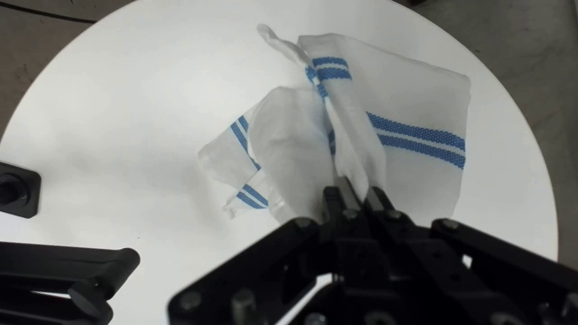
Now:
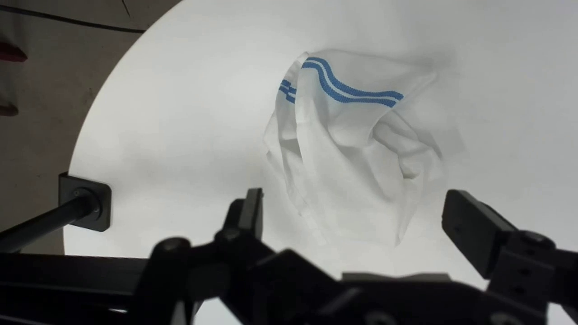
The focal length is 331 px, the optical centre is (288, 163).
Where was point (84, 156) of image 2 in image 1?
[14, 142]
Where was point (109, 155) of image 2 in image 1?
[41, 144]
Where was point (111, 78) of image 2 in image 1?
[48, 69]
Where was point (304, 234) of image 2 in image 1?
[229, 230]
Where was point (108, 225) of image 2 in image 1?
[35, 213]
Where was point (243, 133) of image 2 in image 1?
[178, 134]
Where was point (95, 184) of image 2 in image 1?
[24, 171]
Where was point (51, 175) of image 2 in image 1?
out of view
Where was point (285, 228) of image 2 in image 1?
[212, 223]
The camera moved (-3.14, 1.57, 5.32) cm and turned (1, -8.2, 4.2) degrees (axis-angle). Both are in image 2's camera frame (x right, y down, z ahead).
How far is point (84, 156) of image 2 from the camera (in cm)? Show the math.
Match in image 1: (14, 142)
Lens distortion: small
Without the rotation = (14, 142) rotated by (-1, 8.2, -4.2) degrees = (85, 166)
Disparity in y = 166 − 156 = 10 px
Pixels from centre = 166 − 163 = 3 px
Depth = (focal length × move down − pixels from centre × move ahead) ÷ disparity = (331 × 1.57 − 3 × 5.32) ÷ 10 = (519.67 − 15.96) ÷ 10 = 503.71 ÷ 10 = 50.4 cm
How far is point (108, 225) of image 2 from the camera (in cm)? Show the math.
Match in image 1: (35, 213)
Lens distortion: small
Without the rotation = (35, 213) rotated by (-1, 8.2, -4.2) degrees = (106, 229)
Disparity in y = 229 − 225 = 4 px, too small to triangulate
Depth ≈ 51.4 cm
